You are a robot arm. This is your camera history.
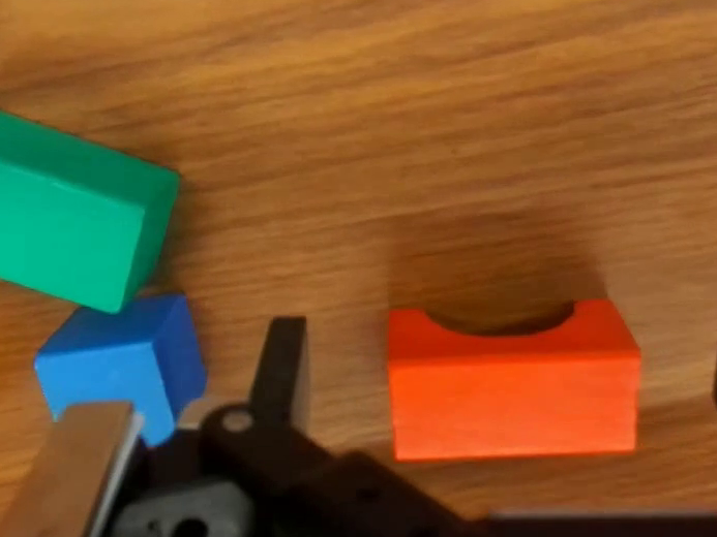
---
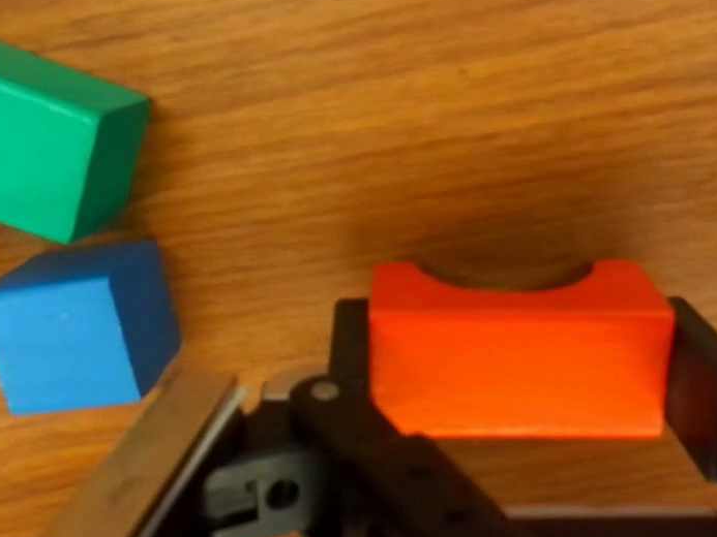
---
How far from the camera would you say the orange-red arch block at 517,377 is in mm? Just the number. 150
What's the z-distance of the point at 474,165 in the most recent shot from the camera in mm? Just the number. 174
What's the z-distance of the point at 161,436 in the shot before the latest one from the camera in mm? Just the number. 195
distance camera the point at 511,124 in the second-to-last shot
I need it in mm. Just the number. 187
